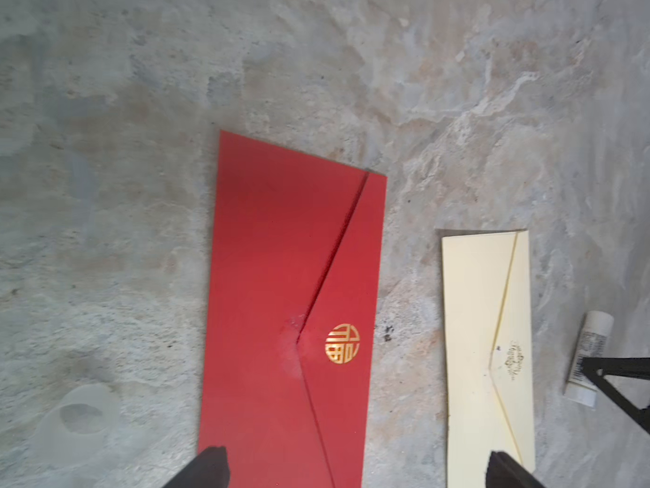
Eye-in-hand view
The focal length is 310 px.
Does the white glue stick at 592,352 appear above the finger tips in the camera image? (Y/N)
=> Y.
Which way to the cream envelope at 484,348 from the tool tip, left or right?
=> The answer is right.
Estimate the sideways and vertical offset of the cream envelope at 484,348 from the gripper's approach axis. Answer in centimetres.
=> It's 11.5 cm right and 8.5 cm down in the gripper's frame.
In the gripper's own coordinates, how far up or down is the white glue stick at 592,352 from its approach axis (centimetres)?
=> You'd move 12.8 cm down.
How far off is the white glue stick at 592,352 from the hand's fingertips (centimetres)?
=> 35.5 cm.
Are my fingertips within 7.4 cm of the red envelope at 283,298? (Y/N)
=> N
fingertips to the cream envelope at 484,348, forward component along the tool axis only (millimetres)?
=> It's 161 mm.
